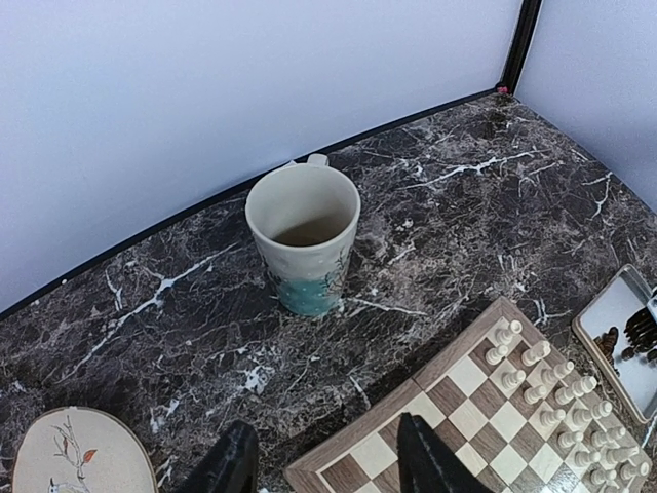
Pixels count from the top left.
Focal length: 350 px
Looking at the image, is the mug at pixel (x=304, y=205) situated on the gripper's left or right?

Left

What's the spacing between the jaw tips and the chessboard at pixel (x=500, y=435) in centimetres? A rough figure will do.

26 centimeters

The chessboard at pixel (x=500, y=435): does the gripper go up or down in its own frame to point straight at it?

Down

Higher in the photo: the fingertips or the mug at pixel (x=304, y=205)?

The mug at pixel (x=304, y=205)

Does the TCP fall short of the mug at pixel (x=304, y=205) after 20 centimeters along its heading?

Yes

